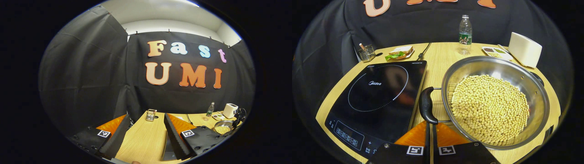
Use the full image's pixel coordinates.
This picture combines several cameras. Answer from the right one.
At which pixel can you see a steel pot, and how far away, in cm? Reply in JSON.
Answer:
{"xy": [476, 63], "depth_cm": 26.7}

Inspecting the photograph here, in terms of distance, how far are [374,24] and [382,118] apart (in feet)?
2.91

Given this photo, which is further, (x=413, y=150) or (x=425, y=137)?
(x=425, y=137)

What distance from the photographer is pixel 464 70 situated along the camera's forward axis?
0.26 metres

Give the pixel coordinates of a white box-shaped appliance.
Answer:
(524,49)

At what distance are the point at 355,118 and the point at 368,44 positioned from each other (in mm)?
955

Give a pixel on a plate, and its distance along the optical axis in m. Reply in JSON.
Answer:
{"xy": [410, 54], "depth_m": 0.442}

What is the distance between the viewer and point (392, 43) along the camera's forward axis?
703 mm

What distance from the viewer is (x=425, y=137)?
0.09 meters

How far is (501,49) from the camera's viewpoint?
0.47m

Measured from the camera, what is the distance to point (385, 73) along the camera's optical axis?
26.3 centimetres

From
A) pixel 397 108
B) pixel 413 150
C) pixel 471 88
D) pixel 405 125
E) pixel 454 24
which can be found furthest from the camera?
pixel 454 24

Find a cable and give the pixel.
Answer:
(421, 54)

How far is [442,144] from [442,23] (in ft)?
2.43

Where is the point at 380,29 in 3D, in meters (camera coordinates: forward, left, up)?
(0.583, 0.483, 0.525)

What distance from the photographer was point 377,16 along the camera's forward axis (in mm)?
474

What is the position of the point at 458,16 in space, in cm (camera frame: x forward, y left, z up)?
(51.4, -16.6, 53.5)

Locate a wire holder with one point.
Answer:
(367,53)

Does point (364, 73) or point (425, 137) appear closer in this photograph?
point (425, 137)

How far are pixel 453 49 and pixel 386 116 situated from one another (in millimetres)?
500

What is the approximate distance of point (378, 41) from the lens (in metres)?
0.69

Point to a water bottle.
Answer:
(465, 34)

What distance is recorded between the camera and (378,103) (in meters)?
0.17
